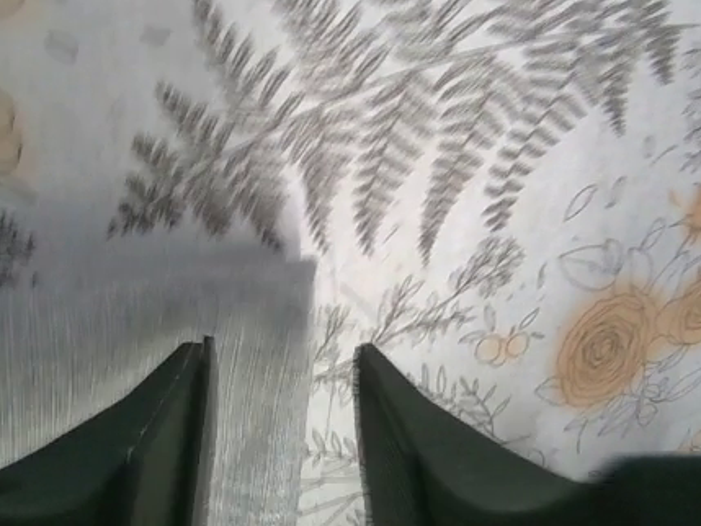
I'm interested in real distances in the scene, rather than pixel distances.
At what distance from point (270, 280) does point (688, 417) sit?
0.184m

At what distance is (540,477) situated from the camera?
81mm

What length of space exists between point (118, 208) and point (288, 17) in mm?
55

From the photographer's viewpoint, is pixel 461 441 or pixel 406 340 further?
pixel 406 340

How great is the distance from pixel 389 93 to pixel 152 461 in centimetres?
10.9

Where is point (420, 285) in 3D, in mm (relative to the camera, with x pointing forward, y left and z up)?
(193, -19, -6)

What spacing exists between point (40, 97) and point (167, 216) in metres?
0.037

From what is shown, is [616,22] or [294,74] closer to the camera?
[294,74]

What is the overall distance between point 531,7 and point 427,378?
104 mm

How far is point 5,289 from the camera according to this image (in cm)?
14.4

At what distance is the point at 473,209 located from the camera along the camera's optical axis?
191 mm

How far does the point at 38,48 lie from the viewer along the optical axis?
0.130 m

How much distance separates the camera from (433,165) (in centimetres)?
18.0

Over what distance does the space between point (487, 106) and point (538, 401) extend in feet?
0.334

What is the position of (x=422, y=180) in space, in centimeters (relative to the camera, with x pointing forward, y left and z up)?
(18.0, -1.8, 2.1)

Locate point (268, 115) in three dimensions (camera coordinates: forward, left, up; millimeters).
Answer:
(156, 18, 33)

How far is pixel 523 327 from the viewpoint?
0.707 ft

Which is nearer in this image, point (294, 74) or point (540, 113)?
point (294, 74)

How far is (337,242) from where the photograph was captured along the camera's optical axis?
0.578 ft

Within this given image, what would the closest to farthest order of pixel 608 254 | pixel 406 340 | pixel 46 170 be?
1. pixel 46 170
2. pixel 406 340
3. pixel 608 254

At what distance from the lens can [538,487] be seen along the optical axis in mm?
74

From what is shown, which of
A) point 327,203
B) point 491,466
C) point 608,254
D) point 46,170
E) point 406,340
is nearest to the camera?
point 491,466

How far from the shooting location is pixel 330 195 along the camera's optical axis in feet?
0.558
